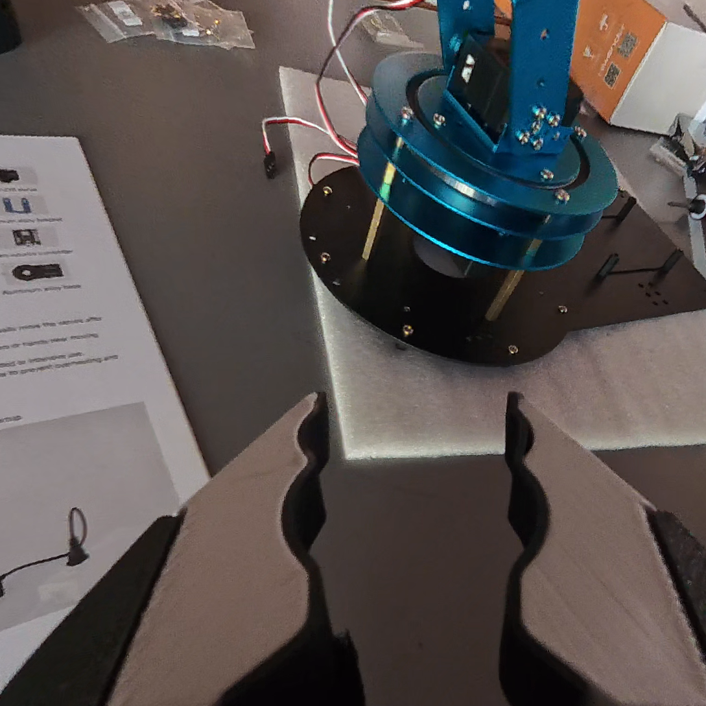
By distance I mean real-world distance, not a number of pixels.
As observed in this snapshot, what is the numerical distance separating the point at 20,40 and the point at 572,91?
0.31 metres

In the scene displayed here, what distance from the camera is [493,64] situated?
0.741ft

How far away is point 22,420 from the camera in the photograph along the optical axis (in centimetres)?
19.8

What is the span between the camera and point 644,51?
1.591ft

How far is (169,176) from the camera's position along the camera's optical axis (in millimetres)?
311

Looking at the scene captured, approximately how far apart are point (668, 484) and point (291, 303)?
210 mm

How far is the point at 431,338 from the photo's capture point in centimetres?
25.3

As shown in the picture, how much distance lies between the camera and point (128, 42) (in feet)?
1.28

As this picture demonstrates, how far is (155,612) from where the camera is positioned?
2.85 inches

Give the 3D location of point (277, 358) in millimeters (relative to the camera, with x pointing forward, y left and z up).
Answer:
(242, 30, -6)

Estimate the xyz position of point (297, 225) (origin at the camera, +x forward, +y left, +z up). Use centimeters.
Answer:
(30.8, 2.5, 6.3)

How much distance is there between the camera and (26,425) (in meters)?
0.20

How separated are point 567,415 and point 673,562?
189 mm

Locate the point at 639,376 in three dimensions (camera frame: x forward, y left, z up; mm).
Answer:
(280, -166, -16)

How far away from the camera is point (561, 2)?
185mm
